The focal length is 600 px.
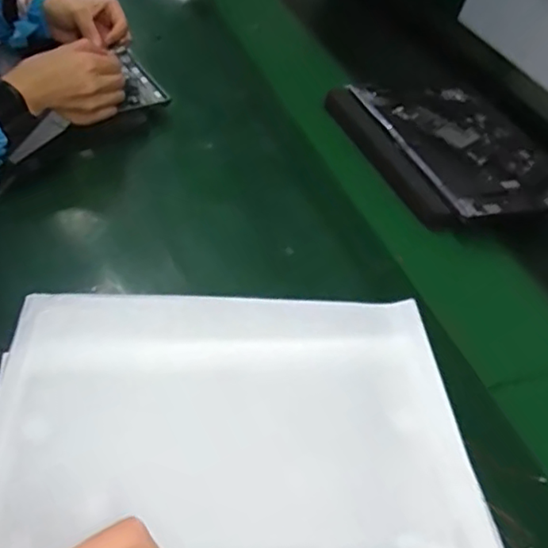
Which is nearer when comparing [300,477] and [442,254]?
[300,477]

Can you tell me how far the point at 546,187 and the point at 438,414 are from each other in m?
0.357

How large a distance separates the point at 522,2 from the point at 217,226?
442 mm

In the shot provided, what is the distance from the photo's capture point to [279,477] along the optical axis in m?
0.360

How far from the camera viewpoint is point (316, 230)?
1.848 ft

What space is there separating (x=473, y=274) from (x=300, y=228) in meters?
0.164

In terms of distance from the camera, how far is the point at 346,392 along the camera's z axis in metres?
0.404

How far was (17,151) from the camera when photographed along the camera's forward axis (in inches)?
20.68

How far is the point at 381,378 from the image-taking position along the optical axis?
41.4 centimetres

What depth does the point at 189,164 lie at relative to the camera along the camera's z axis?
622mm

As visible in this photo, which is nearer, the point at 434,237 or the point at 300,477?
the point at 300,477

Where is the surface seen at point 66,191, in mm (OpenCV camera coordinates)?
(-196, -78, 554)

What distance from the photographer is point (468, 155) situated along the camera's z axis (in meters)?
0.674

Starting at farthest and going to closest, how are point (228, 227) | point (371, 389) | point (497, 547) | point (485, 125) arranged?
point (485, 125), point (228, 227), point (371, 389), point (497, 547)

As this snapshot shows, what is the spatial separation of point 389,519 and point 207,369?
0.142 m

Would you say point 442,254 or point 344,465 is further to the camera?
point 442,254

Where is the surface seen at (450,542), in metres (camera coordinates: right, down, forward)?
(0.097, 0.148, 0.344)

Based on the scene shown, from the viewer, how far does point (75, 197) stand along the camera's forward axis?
555mm

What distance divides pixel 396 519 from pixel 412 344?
0.420 feet

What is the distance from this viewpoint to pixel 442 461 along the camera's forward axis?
377 mm

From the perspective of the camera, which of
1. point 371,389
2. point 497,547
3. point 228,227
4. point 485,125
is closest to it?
point 497,547

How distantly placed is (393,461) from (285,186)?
0.302 metres

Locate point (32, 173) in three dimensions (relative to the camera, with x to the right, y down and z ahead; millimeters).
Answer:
(-221, -92, 533)
